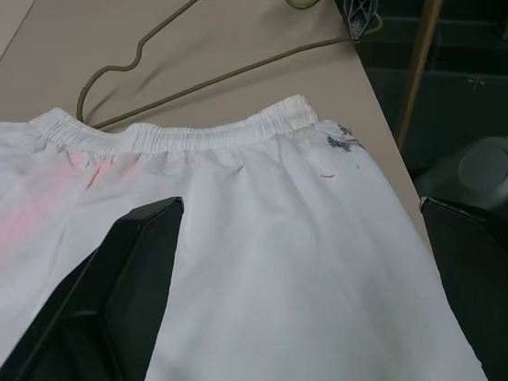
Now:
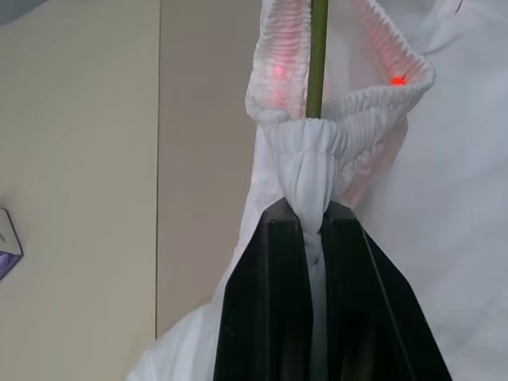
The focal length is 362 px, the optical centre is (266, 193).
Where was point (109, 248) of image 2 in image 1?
out of view
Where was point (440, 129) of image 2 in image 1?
[222, 174]
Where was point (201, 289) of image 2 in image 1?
out of view
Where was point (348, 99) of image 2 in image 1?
moved
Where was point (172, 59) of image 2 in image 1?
[11, 59]
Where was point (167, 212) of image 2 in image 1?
out of view
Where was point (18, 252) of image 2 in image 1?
out of view
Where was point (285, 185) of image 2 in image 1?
moved
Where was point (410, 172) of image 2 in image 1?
hidden
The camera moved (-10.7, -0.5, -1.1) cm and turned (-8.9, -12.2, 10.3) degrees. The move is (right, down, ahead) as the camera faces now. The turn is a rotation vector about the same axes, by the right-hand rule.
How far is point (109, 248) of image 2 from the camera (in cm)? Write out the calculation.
Match in image 1: out of view, so can't triangulate
Estimated depth ≈ 33.3 cm
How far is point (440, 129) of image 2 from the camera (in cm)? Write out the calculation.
Match in image 1: (222, 174)
Lens distortion: small
With the camera's turn undone = (222, 174) rotated by (8.9, 12.2, -10.3) degrees = (291, 118)
Parallax in x = 291 - 440 = -149 px
Pixels from centre = 291 - 266 = 25 px
Depth = (focal length · move right - pixels from centre · move ahead) / parallax = (362 · (-10.7) - 25 · (-1.1)) / (-149) = (-3873.4 - (-27.5)) / (-149) = -3845.9 / (-149) = 25.8 cm
